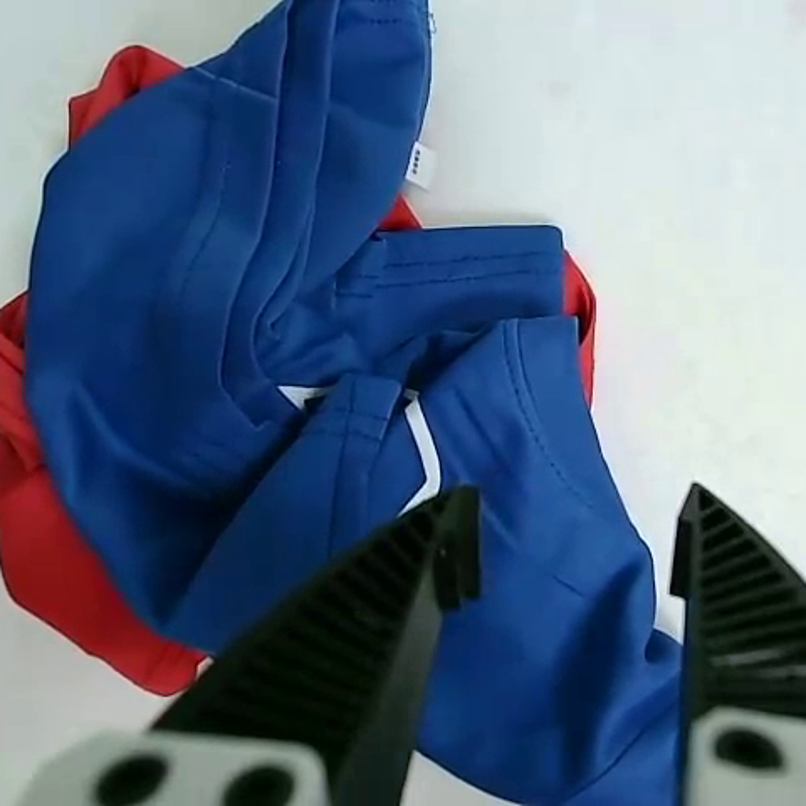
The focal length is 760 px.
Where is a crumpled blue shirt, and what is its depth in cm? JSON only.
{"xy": [313, 301], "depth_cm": 21.5}
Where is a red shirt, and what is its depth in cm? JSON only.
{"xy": [47, 521], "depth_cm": 21.3}
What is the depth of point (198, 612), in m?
0.190
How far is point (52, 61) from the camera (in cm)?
25.6
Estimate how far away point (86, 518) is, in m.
0.195
